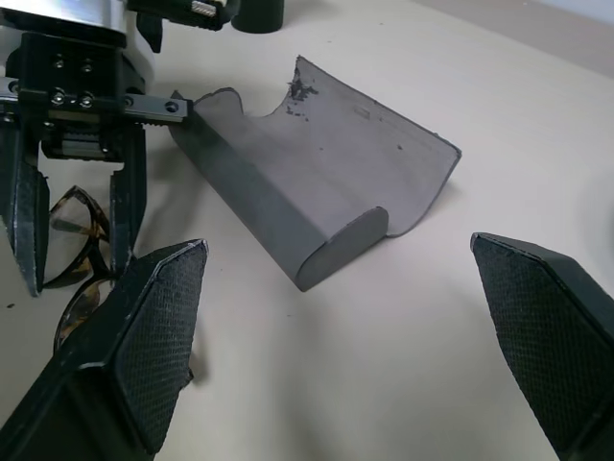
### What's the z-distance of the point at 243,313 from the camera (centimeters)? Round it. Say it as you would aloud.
seventeen centimetres

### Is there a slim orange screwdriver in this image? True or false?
false

